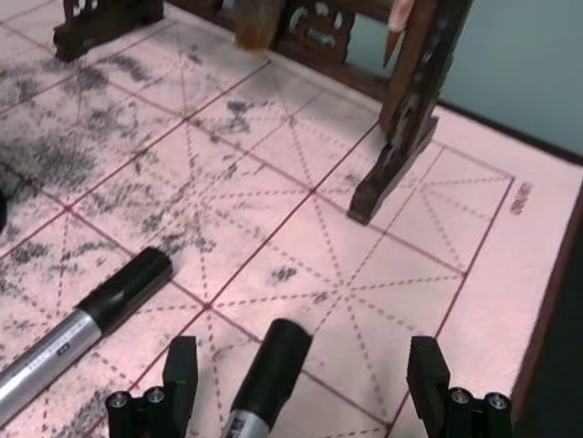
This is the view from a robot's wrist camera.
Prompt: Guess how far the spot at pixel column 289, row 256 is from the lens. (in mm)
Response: 286 mm

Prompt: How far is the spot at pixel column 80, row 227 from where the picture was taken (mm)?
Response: 282 mm

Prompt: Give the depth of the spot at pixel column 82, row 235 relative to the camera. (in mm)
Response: 279 mm

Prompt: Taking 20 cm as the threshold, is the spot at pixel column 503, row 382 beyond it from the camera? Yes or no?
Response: yes

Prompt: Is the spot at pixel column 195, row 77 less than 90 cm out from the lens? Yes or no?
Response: yes

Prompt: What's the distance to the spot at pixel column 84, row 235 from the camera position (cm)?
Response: 27.9 cm

